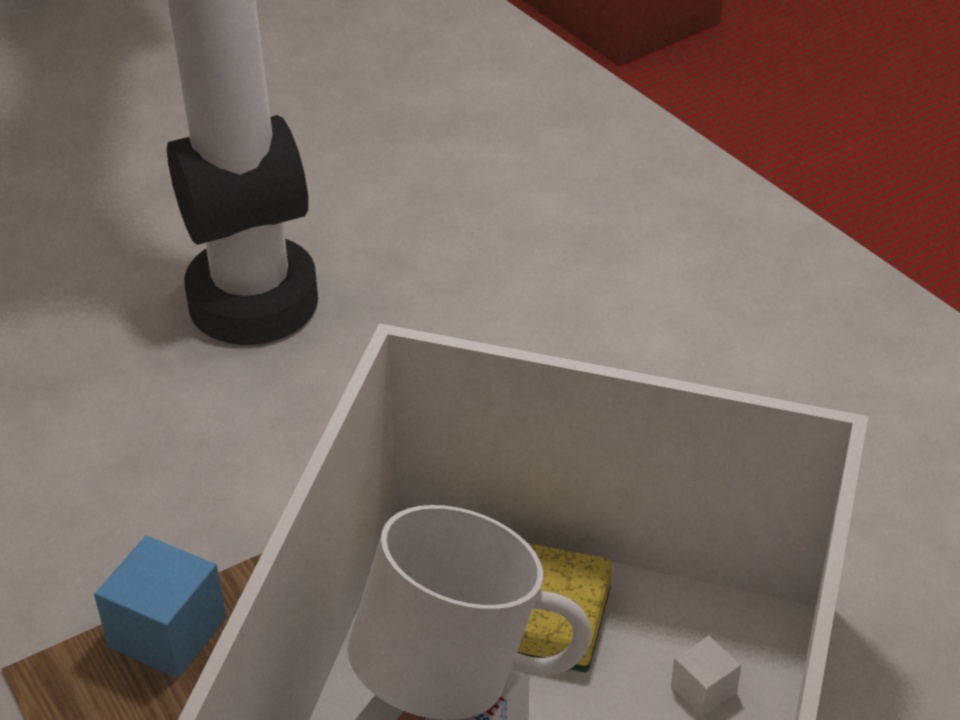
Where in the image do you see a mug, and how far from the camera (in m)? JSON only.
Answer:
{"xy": [445, 636], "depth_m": 0.869}

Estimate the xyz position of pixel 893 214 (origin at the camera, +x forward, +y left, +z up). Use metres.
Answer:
(2.519, -0.626, 0.220)

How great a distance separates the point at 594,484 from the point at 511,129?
510mm

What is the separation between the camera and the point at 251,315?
4.100 ft

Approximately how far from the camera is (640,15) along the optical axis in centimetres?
277.8

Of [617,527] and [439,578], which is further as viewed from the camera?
[617,527]

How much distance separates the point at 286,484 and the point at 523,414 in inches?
8.47

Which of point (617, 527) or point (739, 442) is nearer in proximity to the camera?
point (739, 442)

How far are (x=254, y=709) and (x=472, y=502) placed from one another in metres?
0.25

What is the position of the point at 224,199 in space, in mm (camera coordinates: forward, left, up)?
(1186, 182, 114)

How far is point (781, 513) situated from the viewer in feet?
3.37

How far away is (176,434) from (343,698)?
27.1 cm

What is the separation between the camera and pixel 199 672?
1045mm

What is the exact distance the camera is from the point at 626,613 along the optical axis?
1073mm

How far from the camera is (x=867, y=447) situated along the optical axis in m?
1.19

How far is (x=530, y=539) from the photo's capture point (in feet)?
3.65

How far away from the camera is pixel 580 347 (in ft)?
4.16

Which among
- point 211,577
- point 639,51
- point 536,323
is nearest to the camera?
point 211,577
